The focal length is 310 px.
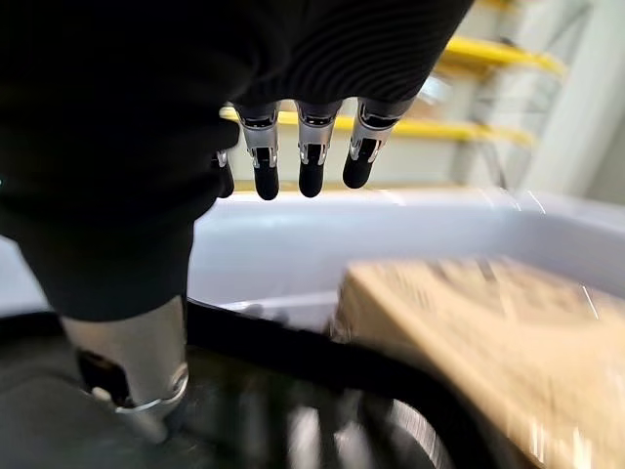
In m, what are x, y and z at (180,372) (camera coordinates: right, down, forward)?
(-0.031, 0.033, 0.082)

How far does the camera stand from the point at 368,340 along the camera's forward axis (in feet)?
0.556

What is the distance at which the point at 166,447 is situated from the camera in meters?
0.120

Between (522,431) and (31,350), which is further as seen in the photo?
(31,350)

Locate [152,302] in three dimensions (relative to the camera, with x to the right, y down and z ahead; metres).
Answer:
(-0.031, 0.011, 0.067)

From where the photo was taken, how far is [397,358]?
0.494ft

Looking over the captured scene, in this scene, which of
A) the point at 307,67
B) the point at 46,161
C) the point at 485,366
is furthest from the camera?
the point at 485,366

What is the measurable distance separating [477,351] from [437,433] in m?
0.047

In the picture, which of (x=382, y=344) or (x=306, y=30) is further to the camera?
(x=382, y=344)

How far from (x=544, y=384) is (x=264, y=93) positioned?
15.9 cm

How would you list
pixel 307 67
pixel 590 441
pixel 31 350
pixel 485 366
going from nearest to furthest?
1. pixel 307 67
2. pixel 590 441
3. pixel 485 366
4. pixel 31 350

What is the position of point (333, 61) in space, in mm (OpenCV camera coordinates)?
(7, -39, 65)

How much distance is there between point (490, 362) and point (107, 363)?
153mm

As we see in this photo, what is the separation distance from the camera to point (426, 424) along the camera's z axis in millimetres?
128

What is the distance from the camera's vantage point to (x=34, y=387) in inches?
5.85

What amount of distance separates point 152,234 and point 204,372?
11.5cm

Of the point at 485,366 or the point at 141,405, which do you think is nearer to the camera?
the point at 141,405

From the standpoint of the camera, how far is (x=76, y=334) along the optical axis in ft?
0.220

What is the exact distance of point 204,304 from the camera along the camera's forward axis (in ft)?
0.590

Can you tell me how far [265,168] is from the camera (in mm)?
156

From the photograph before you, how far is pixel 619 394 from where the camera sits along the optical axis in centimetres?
13.0

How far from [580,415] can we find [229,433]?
0.137 meters
